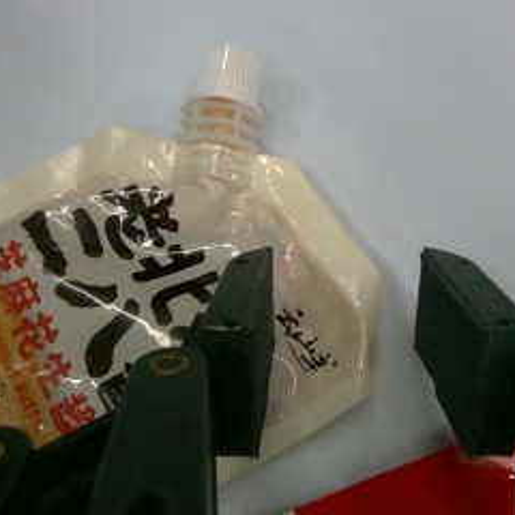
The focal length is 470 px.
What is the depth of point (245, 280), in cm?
8.1
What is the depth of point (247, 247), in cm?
11.5
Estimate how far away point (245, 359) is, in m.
0.068
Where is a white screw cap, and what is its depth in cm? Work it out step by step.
Location: (230, 63)
Edge pixels: (201, 68), (260, 80)
Size in pixels = sqrt((260 - 201)**2 + (80 - 68)**2) = 60 px
Actual size ~ 1.6 cm
Distance from the camera = focal length * actual size / size in pixels = 470 * 1.6 / 60 = 12.5 cm
